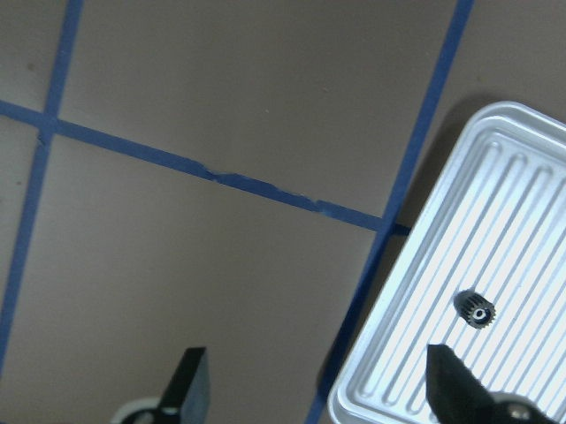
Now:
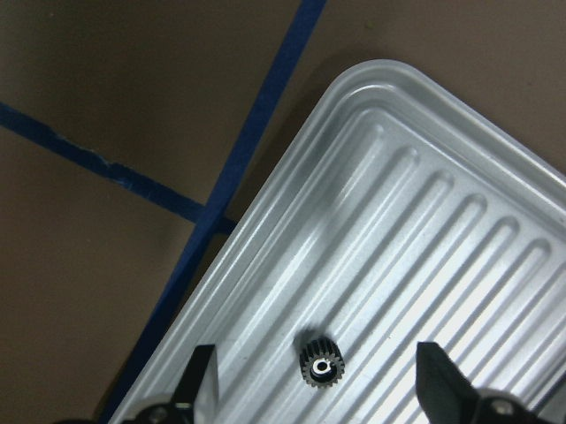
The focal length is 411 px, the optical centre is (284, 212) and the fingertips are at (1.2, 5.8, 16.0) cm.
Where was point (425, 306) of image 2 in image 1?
[543, 262]
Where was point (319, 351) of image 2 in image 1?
[477, 303]
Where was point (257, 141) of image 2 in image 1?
[413, 169]
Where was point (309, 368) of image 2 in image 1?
[472, 316]
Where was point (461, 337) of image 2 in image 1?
out of view
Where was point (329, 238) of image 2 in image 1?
[471, 224]
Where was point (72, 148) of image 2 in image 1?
[288, 196]
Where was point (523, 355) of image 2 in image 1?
out of view
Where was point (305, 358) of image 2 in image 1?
[467, 309]
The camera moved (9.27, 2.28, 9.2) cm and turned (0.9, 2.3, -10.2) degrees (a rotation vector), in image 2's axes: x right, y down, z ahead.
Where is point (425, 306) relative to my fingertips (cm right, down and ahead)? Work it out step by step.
Match in image 1: (543, 262)
Lens distortion: small
Corrected for the turn = (543, 262) rotated by (-0.9, -2.3, 10.2) degrees = (508, 310)
Parallax in x = 508 - 425 = 83 px
Pixels from centre = 508 - 284 = 224 px
Depth = (focal length · move right - pixels from centre · move ahead) / parallax = (411 · 9.27 - 224 · 9.2) / 83 = (3809.97 - 2060.8) / 83 = 1749.17 / 83 = 21.1 cm
Right of the camera = (x - centre x) · depth / focal length = (425 - 284) · 21.1 / 411 = 7.2 cm
Down from the camera = (y - centre y) · depth / focal length = (306 - 212) · 21.1 / 411 = 4.8 cm
From the fingertips = (right, down, depth) - fingertips = (7.2, 4.8, 21.1) - (1.2, 5.8, 16.0) = (6.0, -1.0, 5.1) cm
Between the fingers? no
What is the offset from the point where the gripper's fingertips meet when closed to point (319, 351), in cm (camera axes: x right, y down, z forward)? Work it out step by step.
Match in image 1: (477, 303)
Lens distortion: small
Corrected for the turn = (477, 303) rotated by (-0.9, -2.3, 10.2) degrees = (439, 339)
Parallax in x = 439 - 319 = 120 px
Pixels from centre = 439 - 284 = 155 px
Depth = (focal length · move right - pixels from centre · move ahead) / parallax = (411 · 9.27 - 155 · 9.2) / 120 = (3809.97 - 1426) / 120 = 2383.97 / 120 = 19.9 cm
Right of the camera = (x - centre x) · depth / focal length = (319 - 284) · 19.9 / 411 = 1.7 cm
Down from the camera = (y - centre y) · depth / focal length = (351 - 212) · 19.9 / 411 = 6.7 cm
From the fingertips = (right, down, depth) - fingertips = (1.7, 6.7, 19.9) - (1.2, 5.8, 16.0) = (0.5, 0.9, 3.9) cm
Between the fingers? no
